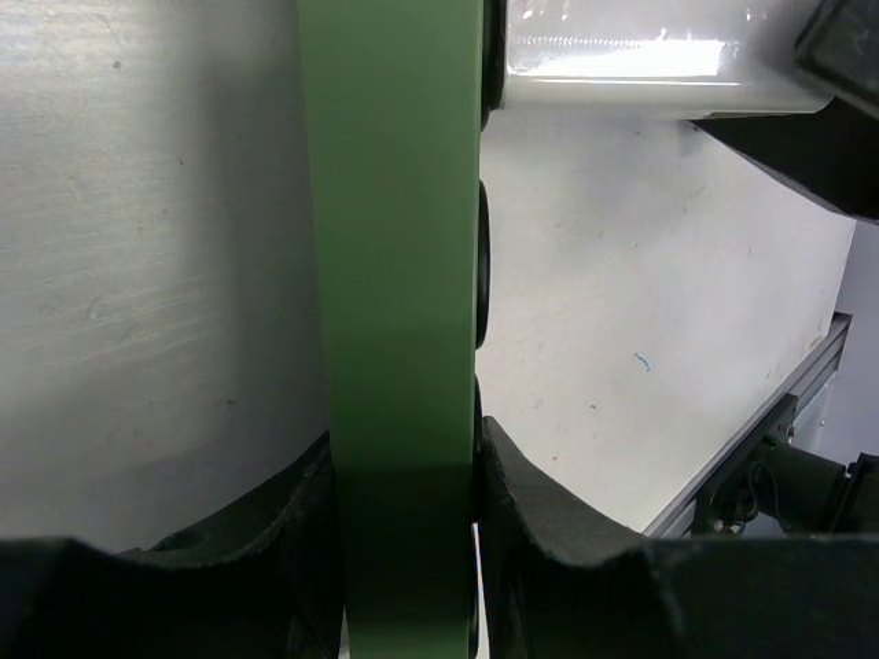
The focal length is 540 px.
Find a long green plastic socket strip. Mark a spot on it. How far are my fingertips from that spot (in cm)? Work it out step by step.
Where the fingertips would meet: pixel (418, 422), depth ≈ 14.8 cm
Long green plastic socket strip: pixel (392, 67), depth ≈ 8.3 cm
Forward = object depth − fingertip depth = 8.3 − 14.8 = -6.5 cm
Right of the fingertips ≈ -0.1 cm
Down from the fingertips ≈ -6.6 cm
Total distance = √(forward² + right² + down²) = √((-6.5)² + (-0.1)² + (-6.6)²) = 9.3 cm
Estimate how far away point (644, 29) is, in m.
0.088
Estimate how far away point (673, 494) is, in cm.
37.1
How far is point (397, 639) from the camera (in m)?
0.119
